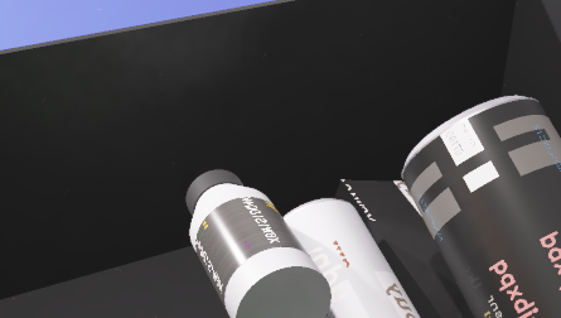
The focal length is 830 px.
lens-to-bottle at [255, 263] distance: 34.5 cm
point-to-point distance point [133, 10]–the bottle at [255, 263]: 57.1 cm
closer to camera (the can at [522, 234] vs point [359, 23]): the can at [522, 234]
